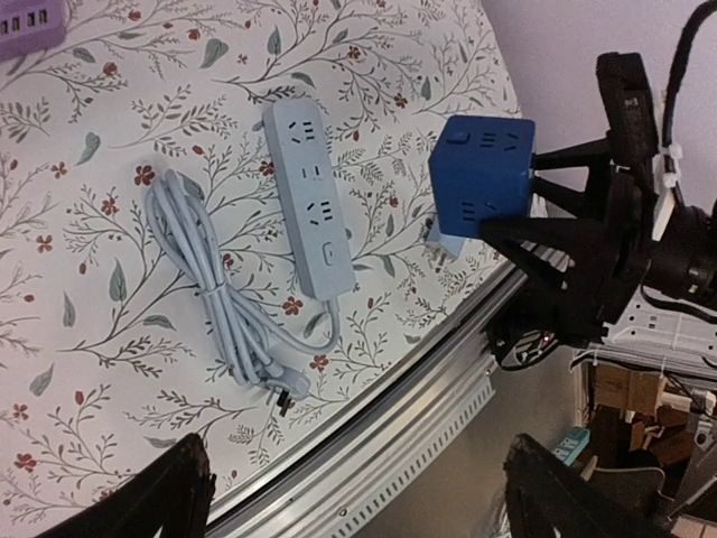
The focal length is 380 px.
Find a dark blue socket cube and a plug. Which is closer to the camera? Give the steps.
Dark blue socket cube: pixel (482, 157), depth ≈ 20.0 cm
Plug: pixel (292, 120), depth ≈ 29.7 cm
Comparison: 20.0 < 29.7
Answer: dark blue socket cube
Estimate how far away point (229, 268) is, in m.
0.302
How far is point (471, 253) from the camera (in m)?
0.477
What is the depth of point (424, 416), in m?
0.443
